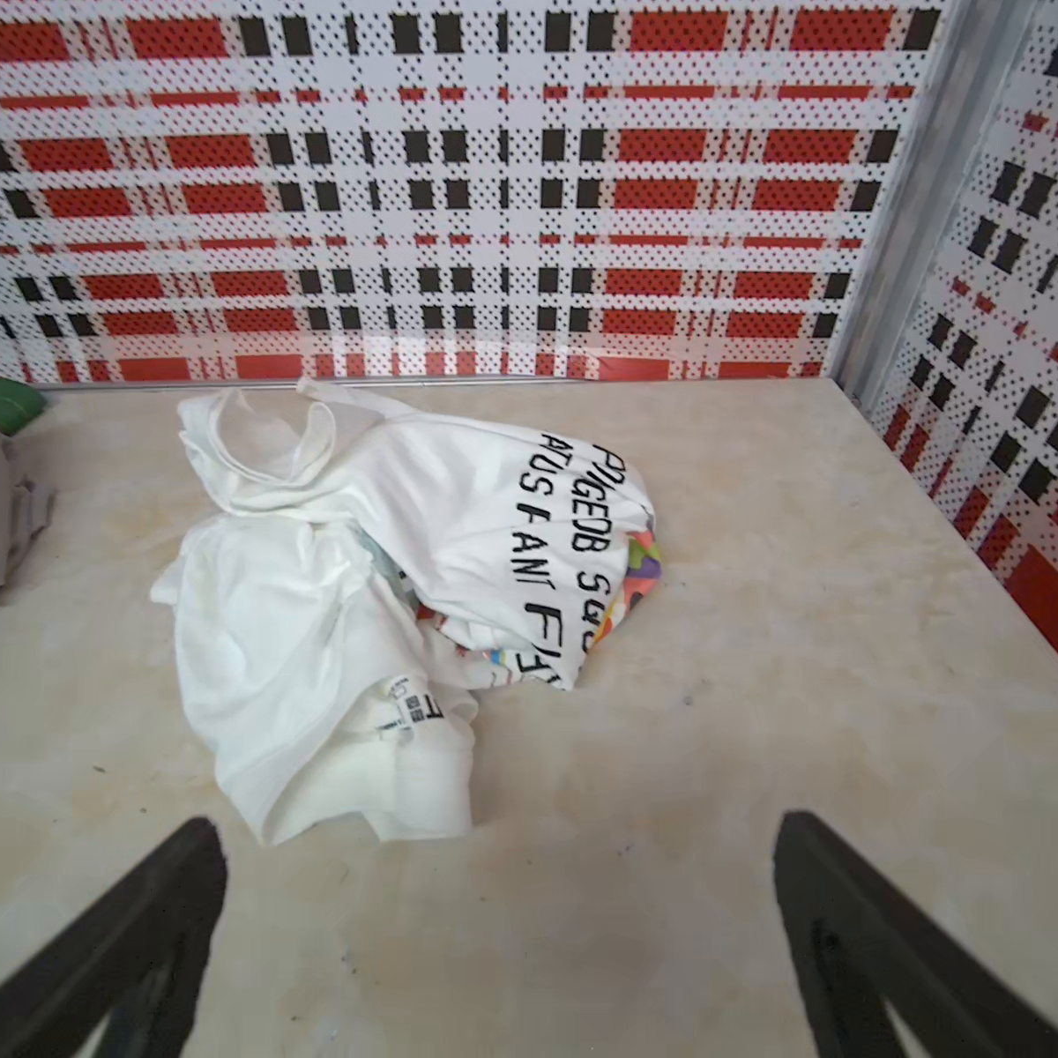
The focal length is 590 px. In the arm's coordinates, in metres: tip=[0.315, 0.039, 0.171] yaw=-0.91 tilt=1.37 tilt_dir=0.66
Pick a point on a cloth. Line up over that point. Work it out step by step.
Cloth: pixel (410, 567)
Where the gripper would land: below the image
Offset right in the image: about -0.042 m
Offset up in the image: about 0.166 m
Image right, in the arm's axes = (cos(yaw), sin(yaw)) = (cos(-0.91), sin(-0.91)) = (0.614, -0.790)
Image up, in the arm's axes = (-sin(yaw), cos(yaw)) = (0.790, 0.614)
Move = offset right * image right + offset up * image up = -0.042 * (0.614, -0.790) + 0.166 * (0.790, 0.614) = (0.105, 0.135) m
Target = tip + move = (0.315, 0.039) + (0.105, 0.135) = (0.420, 0.174) m
Length of the move = sqrt(0.105^2 + 0.135^2) = 0.171 m
Already lined up (within 0.02 m)? 0.171 >= 0.02, so no
